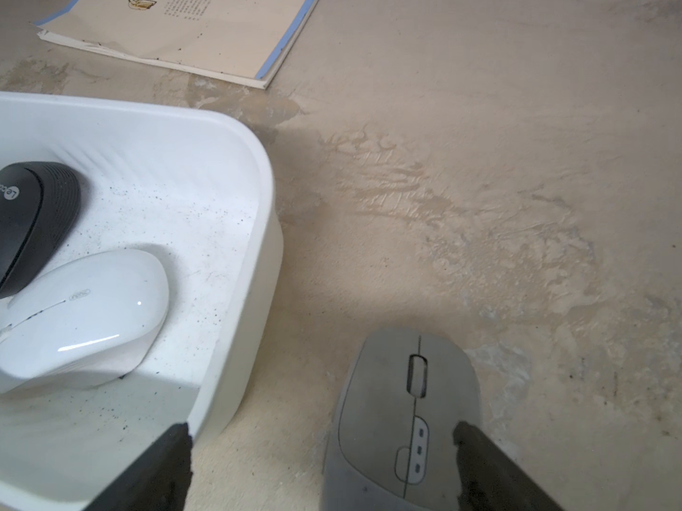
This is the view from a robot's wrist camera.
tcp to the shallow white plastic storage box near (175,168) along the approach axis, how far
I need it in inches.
roughly 5.8 inches
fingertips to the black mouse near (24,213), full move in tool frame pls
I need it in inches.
left: 7.8 inches / up: 0.9 inches / forward: 5.3 inches
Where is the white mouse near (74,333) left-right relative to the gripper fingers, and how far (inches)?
left: 5.3 inches
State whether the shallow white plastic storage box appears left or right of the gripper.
left
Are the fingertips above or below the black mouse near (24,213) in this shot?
below
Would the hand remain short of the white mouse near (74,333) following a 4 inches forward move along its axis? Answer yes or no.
no
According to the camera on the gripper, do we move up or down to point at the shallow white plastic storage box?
up
